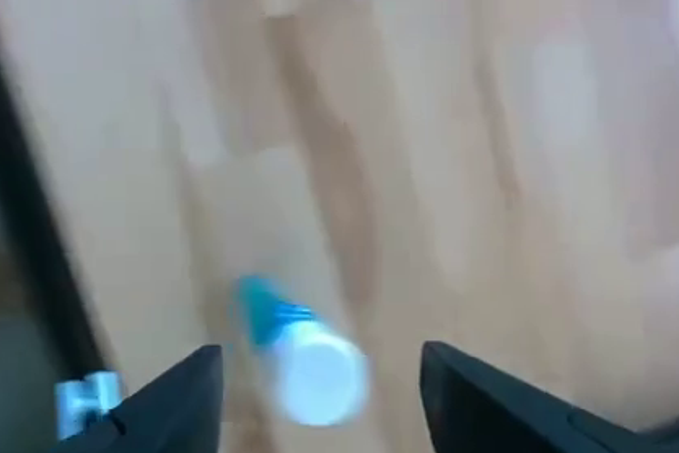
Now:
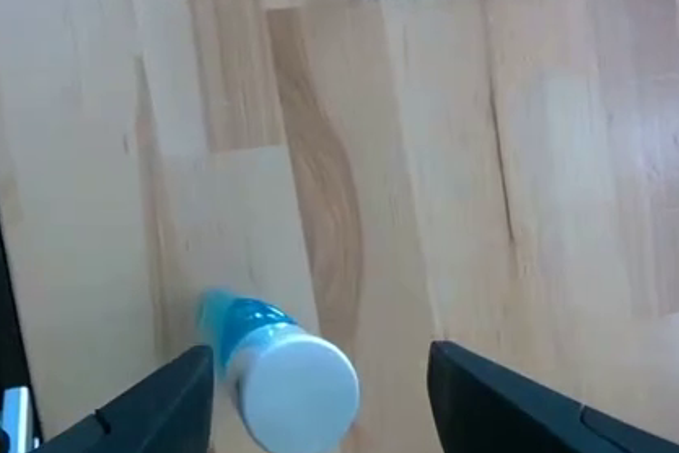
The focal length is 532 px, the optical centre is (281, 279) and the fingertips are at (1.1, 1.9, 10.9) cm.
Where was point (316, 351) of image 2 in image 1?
[326, 352]
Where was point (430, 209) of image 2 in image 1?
[432, 181]
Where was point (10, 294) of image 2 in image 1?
[79, 303]
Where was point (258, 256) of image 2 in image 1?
[282, 243]
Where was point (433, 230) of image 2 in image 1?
[437, 200]
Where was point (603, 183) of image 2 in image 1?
[596, 129]
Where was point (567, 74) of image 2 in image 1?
[556, 27]
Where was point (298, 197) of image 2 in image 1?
[312, 190]
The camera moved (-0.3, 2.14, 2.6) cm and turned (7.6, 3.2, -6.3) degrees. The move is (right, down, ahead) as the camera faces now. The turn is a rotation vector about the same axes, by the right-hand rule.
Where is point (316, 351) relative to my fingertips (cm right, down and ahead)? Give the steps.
Same point in image 1: (326, 352)
Lens distortion: small
Corrected for the turn = (326, 352) rotated by (-7.6, -3.2, 6.3) degrees = (285, 428)
Shift in y = 428 - 351 = 77 px
Pixels from centre = 428 - 279 = 149 px
Depth = (focal length · move down - pixels from centre · move ahead) / shift = (532 · 2.14 - 149 · 2.6) / 77 = (1138.48 - 387.4) / 77 = 751.08 / 77 = 9.8 cm
Right of the camera = (x - centre x) · depth / focal length = (316 - 281) · 9.8 / 532 = 0.6 cm
Down from the camera = (y - centre y) · depth / focal length = (351 - 279) · 9.8 / 532 = 1.3 cm
From the fingertips = (right, down, depth) - fingertips = (0.6, 1.3, 9.8) - (1.1, 1.9, 10.9) = (-0.5, -0.6, -1.1) cm
Would the fingertips close on that exact spot? yes
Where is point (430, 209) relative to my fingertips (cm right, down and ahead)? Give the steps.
Same point in image 1: (432, 181)
Lens distortion: small
Corrected for the turn = (432, 181) rotated by (-7.6, -3.2, 6.3) degrees = (404, 268)
Shift in y = 268 - 209 = 59 px
Pixels from centre = 268 - 279 = -11 px
Depth = (focal length · move down - pixels from centre · move ahead) / shift = (532 · 2.14 - (-11) · 2.6) / 59 = (1138.48 - (-28.6)) / 59 = 1167.08 / 59 = 19.8 cm
Right of the camera = (x - centre x) · depth / focal length = (430 - 281) · 19.8 / 532 = 5.5 cm
Down from the camera = (y - centre y) · depth / focal length = (209 - 279) · 19.8 / 532 = -2.6 cm
From the fingertips = (right, down, depth) - fingertips = (5.5, -2.6, 19.8) - (1.1, 1.9, 10.9) = (4.4, -4.5, 8.9) cm
Would the fingertips close on that exact spot? no
